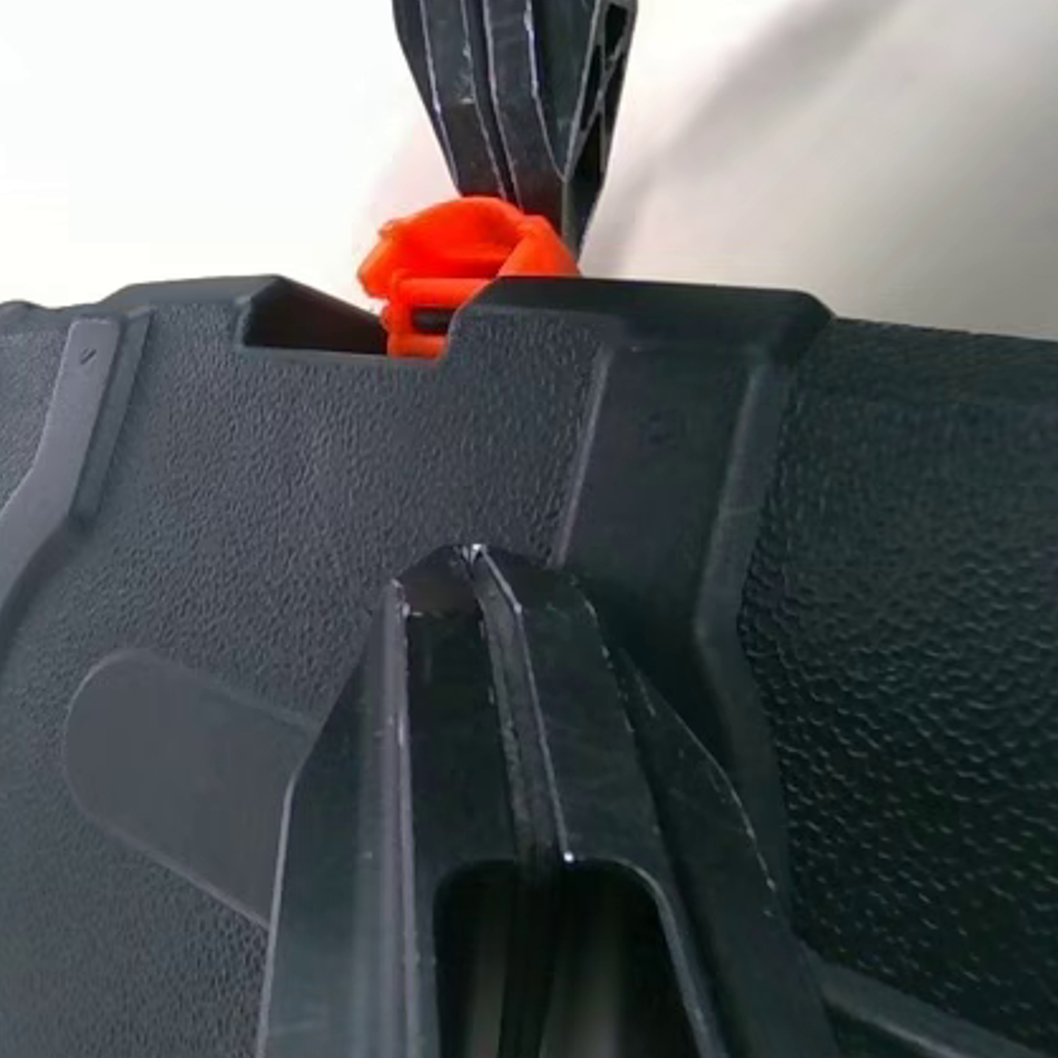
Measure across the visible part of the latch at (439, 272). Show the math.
Actual size: about 2.3 cm
Edge pixels: (381, 307), (538, 215)
Size in the image = sqrt((538 - 381)^2 + (307 - 215)^2) = 182 px
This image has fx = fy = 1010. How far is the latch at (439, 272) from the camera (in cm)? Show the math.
Distance from the camera = focal length * actual size / size in the image = 1010 * 2.3 / 182 = 12.8 cm
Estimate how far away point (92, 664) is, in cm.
13.1
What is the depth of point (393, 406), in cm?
11.3
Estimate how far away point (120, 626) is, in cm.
13.0
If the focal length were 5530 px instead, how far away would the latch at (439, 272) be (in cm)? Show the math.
Distance from the camera = focal length * actual size / size in the image = 5530 * 2.3 / 182 = 69.9 cm
